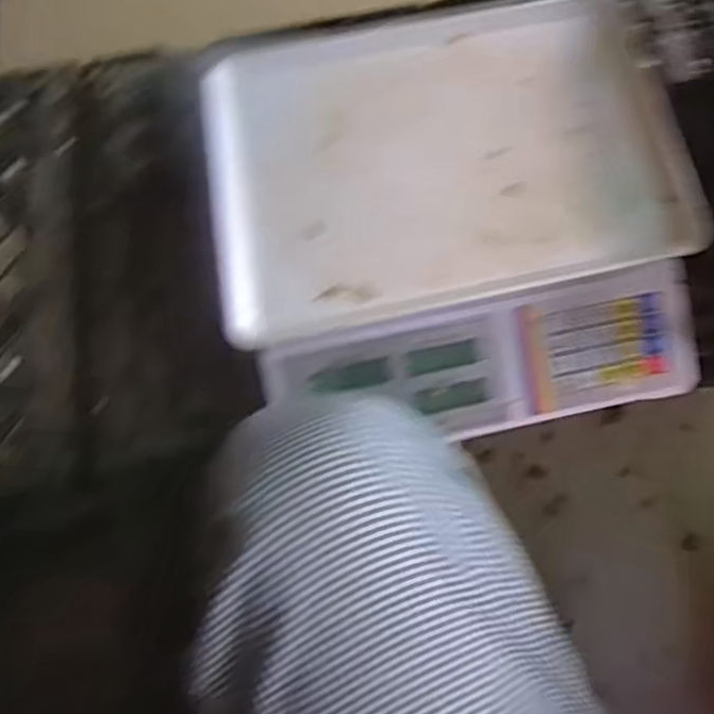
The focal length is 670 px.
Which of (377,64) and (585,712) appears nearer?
(585,712)

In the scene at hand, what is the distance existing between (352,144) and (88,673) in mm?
543

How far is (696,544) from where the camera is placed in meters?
0.71

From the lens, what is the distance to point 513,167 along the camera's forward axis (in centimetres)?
47.6

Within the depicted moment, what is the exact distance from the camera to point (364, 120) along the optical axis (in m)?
0.49

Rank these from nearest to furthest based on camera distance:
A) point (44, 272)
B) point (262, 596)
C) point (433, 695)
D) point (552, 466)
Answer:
point (262, 596) < point (433, 695) < point (44, 272) < point (552, 466)

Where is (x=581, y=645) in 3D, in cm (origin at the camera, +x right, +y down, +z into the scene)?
(22.7, 27.4, 71.1)

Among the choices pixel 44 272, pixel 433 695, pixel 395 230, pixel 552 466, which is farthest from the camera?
pixel 552 466

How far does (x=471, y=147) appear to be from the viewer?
483mm

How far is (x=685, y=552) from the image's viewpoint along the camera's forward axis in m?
0.71

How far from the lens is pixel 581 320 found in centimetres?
49.2

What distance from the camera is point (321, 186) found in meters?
0.48

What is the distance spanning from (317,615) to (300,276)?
233 millimetres

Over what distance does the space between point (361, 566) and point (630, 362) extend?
28.4cm

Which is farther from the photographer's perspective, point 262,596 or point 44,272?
point 44,272

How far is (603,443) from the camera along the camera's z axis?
73.2 centimetres

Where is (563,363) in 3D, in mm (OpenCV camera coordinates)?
(157, 2, 502)

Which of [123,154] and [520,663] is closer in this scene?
[520,663]

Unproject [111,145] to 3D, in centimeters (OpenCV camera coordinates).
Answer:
(-21.5, -19.4, 61.2)

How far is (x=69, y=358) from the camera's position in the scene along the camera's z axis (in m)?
0.59

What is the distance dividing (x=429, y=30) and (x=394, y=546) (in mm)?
385

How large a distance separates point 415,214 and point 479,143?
7.6 centimetres

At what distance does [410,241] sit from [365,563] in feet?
0.75
